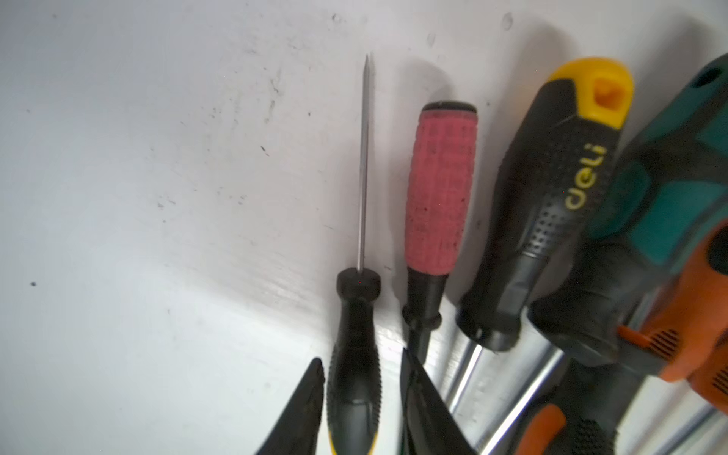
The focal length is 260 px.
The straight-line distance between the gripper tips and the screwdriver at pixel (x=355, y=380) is 7 millimeters.
